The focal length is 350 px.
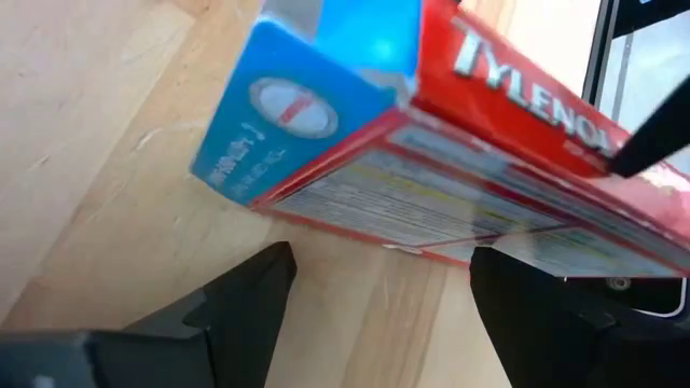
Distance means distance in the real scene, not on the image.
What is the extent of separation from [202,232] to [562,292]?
0.086 meters

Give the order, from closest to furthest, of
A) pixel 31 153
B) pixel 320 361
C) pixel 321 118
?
1. pixel 321 118
2. pixel 31 153
3. pixel 320 361

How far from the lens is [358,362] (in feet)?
0.378

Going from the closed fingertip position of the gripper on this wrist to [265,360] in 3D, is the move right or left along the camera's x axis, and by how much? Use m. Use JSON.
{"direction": "left", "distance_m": 0.030}

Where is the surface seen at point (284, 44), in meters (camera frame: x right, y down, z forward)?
(-0.008, -0.020, 0.044)

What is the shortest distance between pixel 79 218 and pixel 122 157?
0.055 ft

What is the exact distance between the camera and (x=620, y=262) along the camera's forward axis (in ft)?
0.305

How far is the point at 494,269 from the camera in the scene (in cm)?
9.1

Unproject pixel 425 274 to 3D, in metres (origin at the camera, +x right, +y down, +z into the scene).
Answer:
(0.029, 0.029, 0.132)

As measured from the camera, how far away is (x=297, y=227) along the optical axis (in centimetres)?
10.5

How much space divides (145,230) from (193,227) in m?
0.011

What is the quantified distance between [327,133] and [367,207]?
1.21 inches

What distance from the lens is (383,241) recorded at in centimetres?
11.3

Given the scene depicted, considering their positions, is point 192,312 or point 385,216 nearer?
point 192,312

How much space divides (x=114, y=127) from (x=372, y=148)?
0.220 feet

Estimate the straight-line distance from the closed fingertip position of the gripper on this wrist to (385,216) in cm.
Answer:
2.6

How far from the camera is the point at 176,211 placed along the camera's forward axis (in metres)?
0.089

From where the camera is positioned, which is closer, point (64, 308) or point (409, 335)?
point (64, 308)

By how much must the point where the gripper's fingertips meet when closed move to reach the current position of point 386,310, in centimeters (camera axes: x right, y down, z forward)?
(0.3, 2.1, 1.3)

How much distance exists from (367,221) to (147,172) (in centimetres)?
5.7

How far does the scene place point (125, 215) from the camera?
8.3 centimetres

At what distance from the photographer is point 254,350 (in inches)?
3.02

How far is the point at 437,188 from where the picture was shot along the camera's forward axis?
0.069 m

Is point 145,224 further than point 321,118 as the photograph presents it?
Yes

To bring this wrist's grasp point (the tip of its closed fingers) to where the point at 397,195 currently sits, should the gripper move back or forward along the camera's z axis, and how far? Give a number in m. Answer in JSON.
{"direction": "back", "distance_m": 0.034}

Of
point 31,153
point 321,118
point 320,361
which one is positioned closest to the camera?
point 321,118

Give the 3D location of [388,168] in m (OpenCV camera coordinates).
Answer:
(0.007, -0.005, 0.064)
